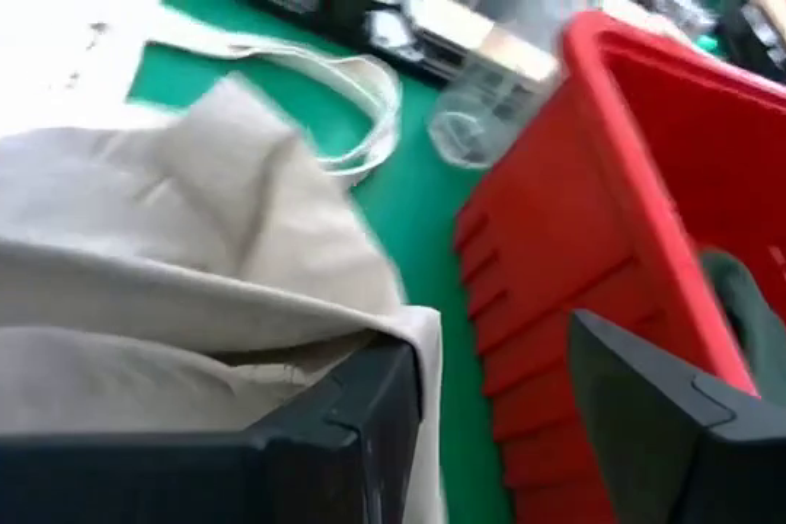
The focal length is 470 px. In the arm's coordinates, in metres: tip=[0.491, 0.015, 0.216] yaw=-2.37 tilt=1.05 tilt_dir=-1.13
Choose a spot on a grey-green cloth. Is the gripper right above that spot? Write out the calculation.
Grey-green cloth: at (785, 386)
Where the gripper would land: (273, 480)
Gap right in the image ~ 0.387 m
Gap up in the image ~ 0.092 m
Image right, in the arm's axes = (cos(yaw), sin(yaw)) = (cos(-2.37), sin(-2.37)) = (-0.717, -0.697)
Image up, in the arm's axes = (-sin(yaw), cos(yaw)) = (0.697, -0.717)
Move = gap right * image right + gap up * image up = 0.387 * (-0.717, -0.697) + 0.092 * (0.697, -0.717) = (-0.213, -0.336) m
Goal = tip + move = (0.491, 0.015) + (-0.213, -0.336) = (0.278, -0.321) m
Distance to move = sqrt((-0.213)**2 + (-0.336)**2) = 0.398 m
Lined up (within 0.02 m)? 0.398 >= 0.02, so no
